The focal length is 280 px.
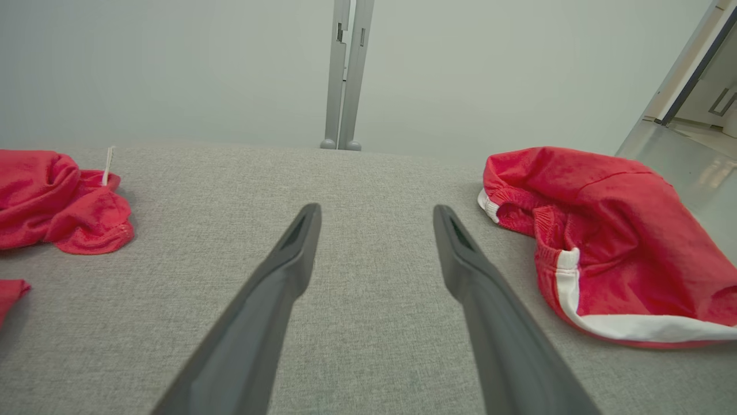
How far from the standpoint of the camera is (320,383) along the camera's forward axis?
15.6cm

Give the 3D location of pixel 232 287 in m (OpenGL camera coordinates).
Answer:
(-0.094, -0.063, -0.194)

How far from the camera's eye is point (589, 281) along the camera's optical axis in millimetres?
235

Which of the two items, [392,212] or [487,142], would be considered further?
[487,142]

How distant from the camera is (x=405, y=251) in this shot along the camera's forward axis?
0.245 meters

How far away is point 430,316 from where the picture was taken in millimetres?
199

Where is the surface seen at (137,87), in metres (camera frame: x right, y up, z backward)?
(-0.492, 0.235, -0.582)

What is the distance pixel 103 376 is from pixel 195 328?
0.156ft

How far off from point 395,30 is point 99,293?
66.4 centimetres

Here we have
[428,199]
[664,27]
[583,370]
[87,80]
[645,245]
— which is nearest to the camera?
[583,370]

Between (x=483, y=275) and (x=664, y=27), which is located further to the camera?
(x=664, y=27)

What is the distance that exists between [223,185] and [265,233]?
3.48 inches

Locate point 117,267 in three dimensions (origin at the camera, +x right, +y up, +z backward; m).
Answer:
(-0.177, -0.049, -0.192)

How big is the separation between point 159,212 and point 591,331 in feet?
1.172

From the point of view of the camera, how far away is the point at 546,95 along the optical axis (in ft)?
2.555

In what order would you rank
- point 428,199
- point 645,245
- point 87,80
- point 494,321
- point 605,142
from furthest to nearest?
point 605,142 → point 87,80 → point 428,199 → point 645,245 → point 494,321

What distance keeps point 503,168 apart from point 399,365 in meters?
0.247

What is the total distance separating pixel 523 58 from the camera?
27.80 inches

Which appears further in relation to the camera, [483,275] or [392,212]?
[392,212]

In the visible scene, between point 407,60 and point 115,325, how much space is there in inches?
26.97

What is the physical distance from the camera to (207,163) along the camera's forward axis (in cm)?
32.0

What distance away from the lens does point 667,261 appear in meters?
0.207

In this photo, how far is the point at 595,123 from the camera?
868 millimetres
